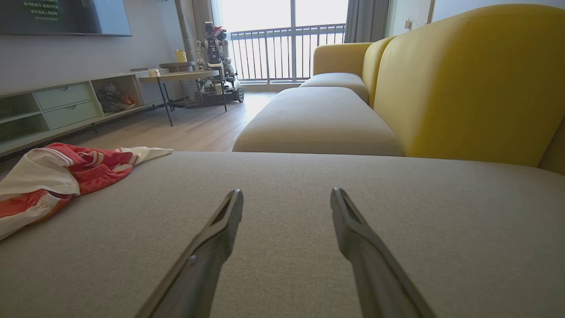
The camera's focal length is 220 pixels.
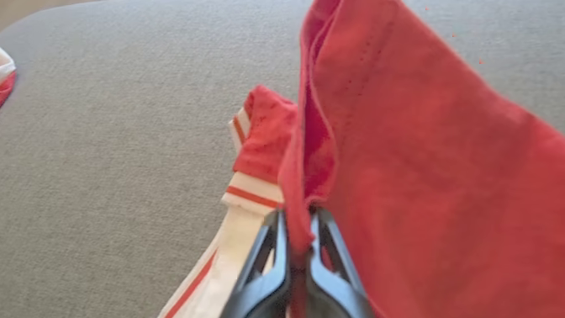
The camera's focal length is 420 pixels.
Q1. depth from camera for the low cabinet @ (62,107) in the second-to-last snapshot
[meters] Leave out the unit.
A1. 1.65

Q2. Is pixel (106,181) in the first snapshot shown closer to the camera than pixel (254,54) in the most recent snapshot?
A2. No.

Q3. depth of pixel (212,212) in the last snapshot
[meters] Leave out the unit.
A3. 0.22

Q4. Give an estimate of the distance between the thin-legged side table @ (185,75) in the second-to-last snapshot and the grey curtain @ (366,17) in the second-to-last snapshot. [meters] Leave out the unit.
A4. 2.65

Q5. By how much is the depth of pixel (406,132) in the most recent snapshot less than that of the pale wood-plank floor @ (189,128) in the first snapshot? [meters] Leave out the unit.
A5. 1.93

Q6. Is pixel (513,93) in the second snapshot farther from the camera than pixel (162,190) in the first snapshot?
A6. No.

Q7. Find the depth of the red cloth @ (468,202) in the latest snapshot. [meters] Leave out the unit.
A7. 0.14

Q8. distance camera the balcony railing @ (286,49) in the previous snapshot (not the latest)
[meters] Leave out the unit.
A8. 3.69

